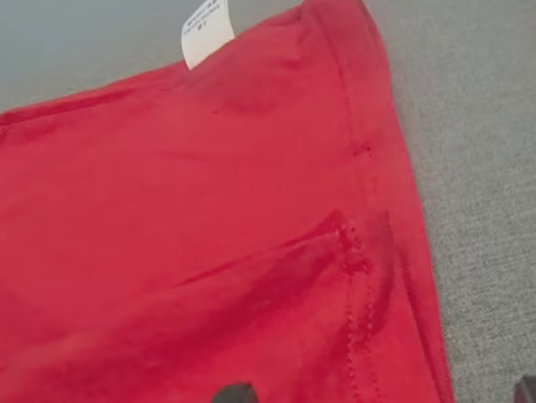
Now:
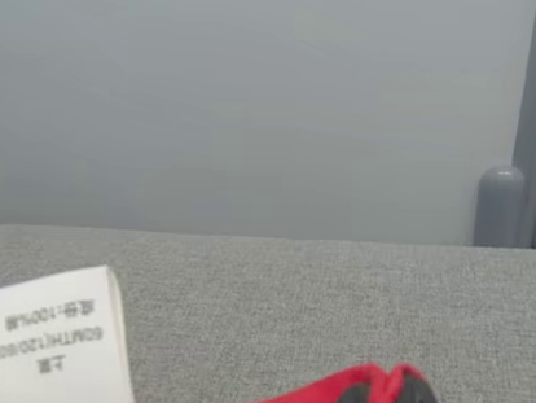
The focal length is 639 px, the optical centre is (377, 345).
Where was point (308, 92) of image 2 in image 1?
out of view
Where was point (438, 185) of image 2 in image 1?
hidden
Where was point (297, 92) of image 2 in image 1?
out of view
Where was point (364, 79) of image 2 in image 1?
out of view
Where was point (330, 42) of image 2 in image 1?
out of view
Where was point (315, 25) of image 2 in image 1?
out of view
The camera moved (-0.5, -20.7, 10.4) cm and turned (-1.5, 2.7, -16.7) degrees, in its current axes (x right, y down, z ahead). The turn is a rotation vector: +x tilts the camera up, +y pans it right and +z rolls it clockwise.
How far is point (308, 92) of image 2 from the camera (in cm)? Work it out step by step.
Match in image 1: out of view, so can't triangulate
Depth by eye ~ 49.8 cm
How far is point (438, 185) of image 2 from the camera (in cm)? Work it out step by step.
Match in image 1: hidden, so can't triangulate
Depth by eye ~ 54.1 cm
